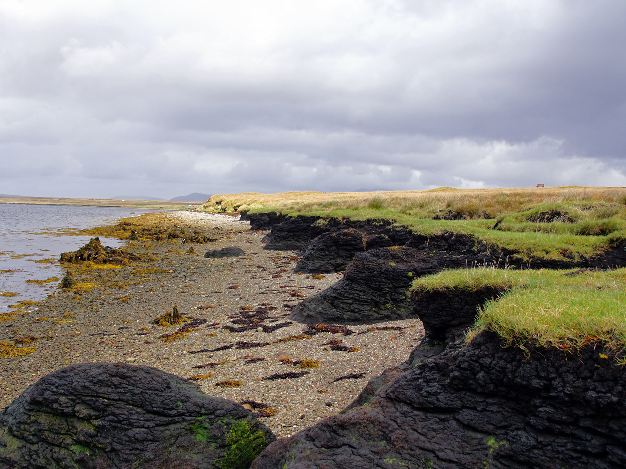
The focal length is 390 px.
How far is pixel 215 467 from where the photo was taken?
4.45 m

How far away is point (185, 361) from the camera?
341 inches

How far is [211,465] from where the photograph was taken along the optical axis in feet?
14.6

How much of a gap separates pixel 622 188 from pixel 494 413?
36791mm

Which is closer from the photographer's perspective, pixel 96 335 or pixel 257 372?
pixel 257 372

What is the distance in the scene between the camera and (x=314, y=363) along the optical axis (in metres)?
8.05

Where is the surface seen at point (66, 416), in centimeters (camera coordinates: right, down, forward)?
(-287, 212, 435)

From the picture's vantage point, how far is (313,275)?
16924 millimetres

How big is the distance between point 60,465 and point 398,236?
13756mm

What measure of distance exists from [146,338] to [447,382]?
8.59 metres

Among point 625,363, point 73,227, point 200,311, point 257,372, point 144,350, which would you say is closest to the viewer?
point 625,363

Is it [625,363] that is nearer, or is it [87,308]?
[625,363]

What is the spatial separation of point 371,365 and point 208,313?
661cm

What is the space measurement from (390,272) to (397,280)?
0.29m

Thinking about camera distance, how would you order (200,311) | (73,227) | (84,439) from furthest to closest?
(73,227)
(200,311)
(84,439)

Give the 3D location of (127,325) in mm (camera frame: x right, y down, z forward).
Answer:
(-5648, 2773, 11506)

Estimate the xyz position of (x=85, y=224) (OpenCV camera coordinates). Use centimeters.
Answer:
(-3471, -153, 5718)

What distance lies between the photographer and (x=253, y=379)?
750 centimetres

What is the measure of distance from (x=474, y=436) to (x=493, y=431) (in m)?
0.17

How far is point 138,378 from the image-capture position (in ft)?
15.8

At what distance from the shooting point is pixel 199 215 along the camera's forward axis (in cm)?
7493

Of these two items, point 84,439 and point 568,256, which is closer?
point 84,439

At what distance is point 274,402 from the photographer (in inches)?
258
